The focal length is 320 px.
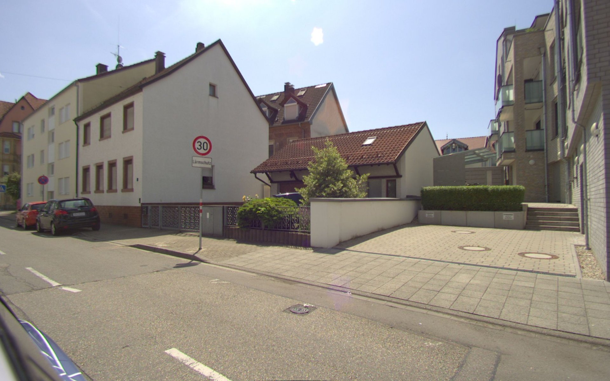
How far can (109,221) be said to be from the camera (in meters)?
18.2

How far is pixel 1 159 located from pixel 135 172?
47.6m

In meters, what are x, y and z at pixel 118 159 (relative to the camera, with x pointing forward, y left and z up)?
(17.72, 10.18, 1.60)

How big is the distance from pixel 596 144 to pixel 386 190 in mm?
9118

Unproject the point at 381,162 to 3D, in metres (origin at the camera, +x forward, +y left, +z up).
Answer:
(14.35, -3.66, 1.20)

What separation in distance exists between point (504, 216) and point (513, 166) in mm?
11034

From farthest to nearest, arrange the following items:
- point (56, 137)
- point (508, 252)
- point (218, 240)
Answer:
point (56, 137), point (218, 240), point (508, 252)

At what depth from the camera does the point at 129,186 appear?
56.3 ft

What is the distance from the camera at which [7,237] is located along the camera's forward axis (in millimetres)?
13231

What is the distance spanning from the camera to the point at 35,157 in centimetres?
3011

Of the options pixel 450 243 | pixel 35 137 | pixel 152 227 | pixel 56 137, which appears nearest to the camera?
pixel 450 243

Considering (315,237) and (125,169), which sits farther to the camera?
(125,169)

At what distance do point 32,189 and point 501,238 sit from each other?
125 feet

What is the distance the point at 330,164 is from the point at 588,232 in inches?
314

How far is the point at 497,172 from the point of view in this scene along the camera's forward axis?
21657 mm

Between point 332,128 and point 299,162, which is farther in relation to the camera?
point 332,128

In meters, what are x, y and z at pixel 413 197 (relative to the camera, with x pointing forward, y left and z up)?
(15.56, -5.58, -0.37)

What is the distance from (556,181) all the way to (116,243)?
21.4 meters

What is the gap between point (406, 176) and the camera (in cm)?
1514

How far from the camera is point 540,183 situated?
17.8 metres

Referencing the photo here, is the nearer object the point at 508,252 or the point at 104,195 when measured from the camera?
the point at 508,252

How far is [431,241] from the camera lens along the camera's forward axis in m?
8.85

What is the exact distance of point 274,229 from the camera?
10022 millimetres
